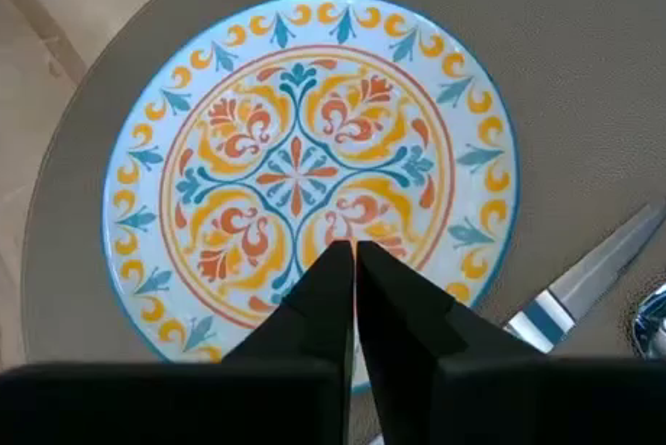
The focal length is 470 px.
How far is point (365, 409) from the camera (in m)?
0.193
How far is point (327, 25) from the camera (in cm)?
25.1
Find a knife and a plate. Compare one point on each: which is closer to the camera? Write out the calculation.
Knife: at (540, 323), depth ≈ 18.6 cm
Plate: at (316, 134), depth ≈ 23.7 cm
Compare the depths: 18.6 < 23.7
Answer: knife
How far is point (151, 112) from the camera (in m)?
0.261
